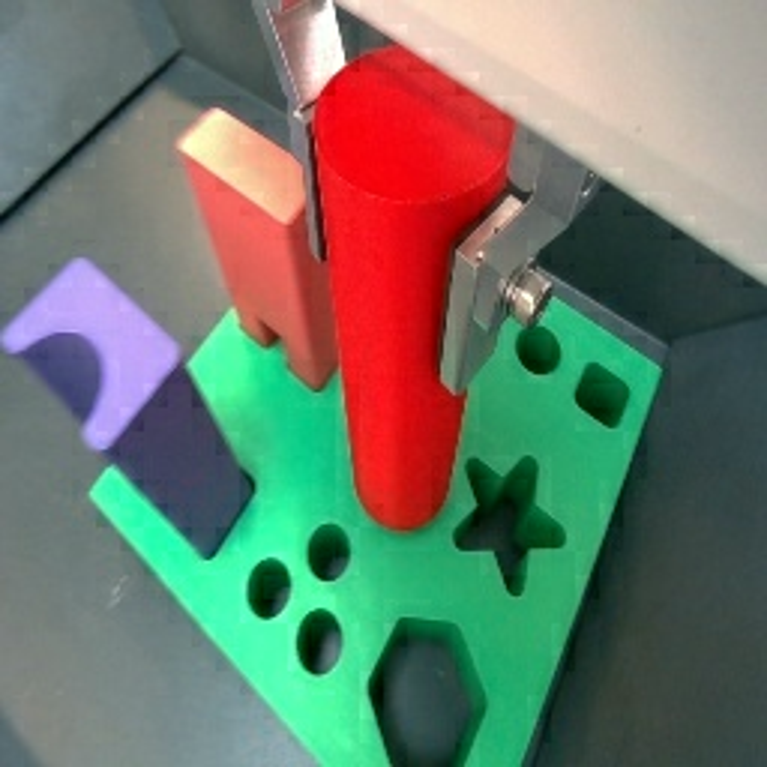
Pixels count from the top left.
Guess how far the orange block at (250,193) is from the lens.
18.7 centimetres

